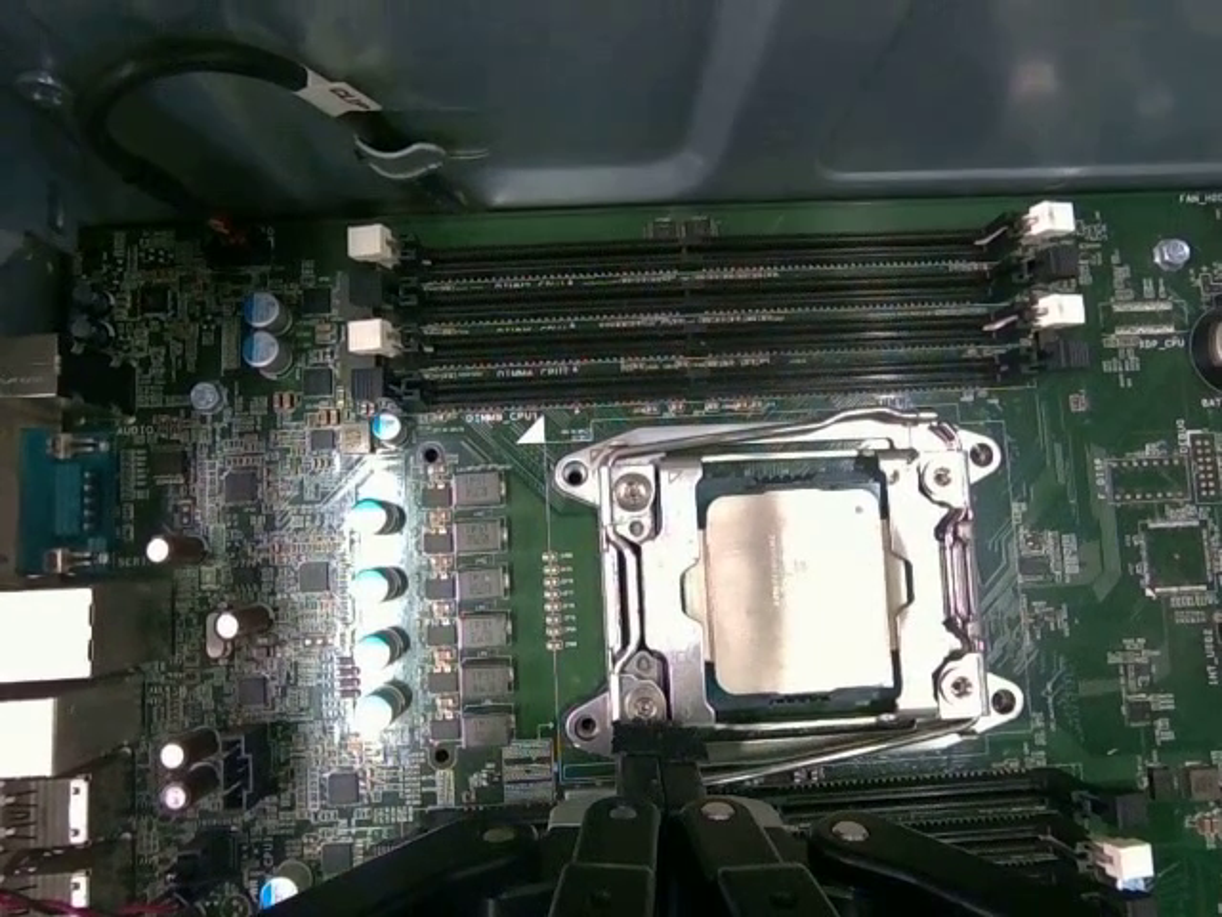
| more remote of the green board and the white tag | the green board |
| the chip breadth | 4.1 centimeters |
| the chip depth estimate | 16.5 centimeters |
